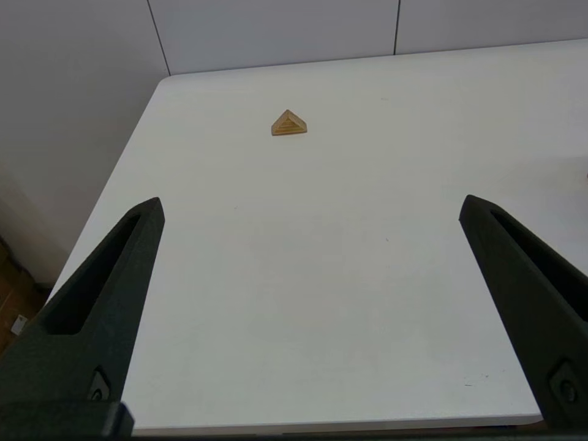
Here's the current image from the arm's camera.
I'd like to know which is nearer the camera: the triangular block at (288, 124) or the point at (373, 84). Answer in a sentence.
The triangular block at (288, 124) is in front.
In three-dimensional space, how far apart are the point at (373, 84) and the triangular block at (288, 124)? A rough figure will do. Tell me briefly.
Around 183 millimeters.
Tell me the distance from the viewpoint to the point at (527, 337). A rough figure will do. Tell me briefly.
Roughly 90 millimeters.
Along the viewing direction, how far away is the point at (511, 375)? A rough figure will do. Answer in a sentence.
I'd say 282 millimeters.
Compute the depth of the point at (499, 359) in camera coordinates. A rough figure will do. Answer in a sentence.
I'd estimate 290 millimeters.
Can you measure the point at (499, 359) to the point at (511, 375)? A rough figure will do. Answer in a sentence.
My estimate is 13 millimeters.
Tell me the distance from the viewpoint to the point at (272, 43). A rough figure will do. Tell me briefly.
About 676 millimeters from the camera.
Length of the straight line joining the point at (454, 329) and the point at (527, 337)? A rough figure will do. Answer in a sentence.
The distance is about 239 millimeters.
